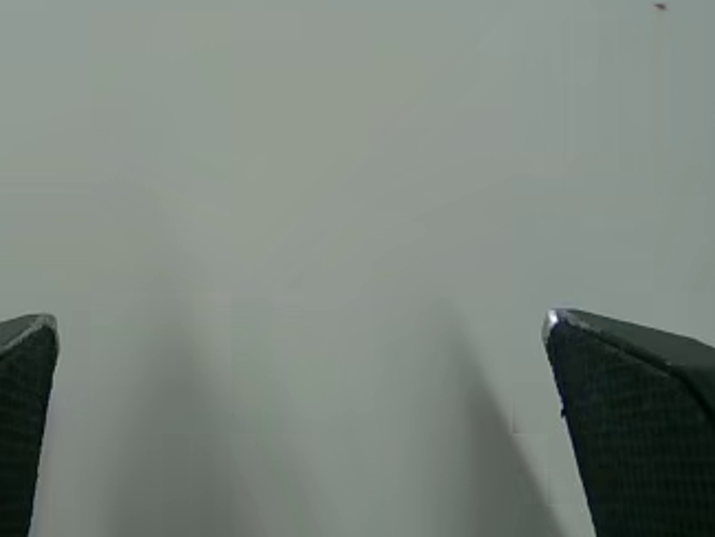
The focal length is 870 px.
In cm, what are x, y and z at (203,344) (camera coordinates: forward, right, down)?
(12.1, -2.2, 1.1)

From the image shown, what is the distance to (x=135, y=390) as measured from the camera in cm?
11.5

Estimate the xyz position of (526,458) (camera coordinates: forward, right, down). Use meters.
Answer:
(0.118, 0.022, 0.025)

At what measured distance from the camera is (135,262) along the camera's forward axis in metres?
0.126

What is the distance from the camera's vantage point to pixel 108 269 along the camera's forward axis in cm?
12.5

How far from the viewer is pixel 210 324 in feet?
0.402

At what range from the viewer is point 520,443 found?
0.391 feet

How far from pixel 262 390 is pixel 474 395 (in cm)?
2.9

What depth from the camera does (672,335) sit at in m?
0.095

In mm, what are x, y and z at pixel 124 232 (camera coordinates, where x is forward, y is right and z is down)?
(129, -36, -6)

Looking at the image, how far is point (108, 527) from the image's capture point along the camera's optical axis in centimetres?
10.4

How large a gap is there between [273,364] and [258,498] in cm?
1.9

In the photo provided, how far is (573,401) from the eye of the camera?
11.0cm

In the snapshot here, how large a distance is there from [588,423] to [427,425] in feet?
0.074

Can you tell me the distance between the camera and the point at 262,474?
11.2 cm

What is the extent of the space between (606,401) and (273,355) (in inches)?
1.78
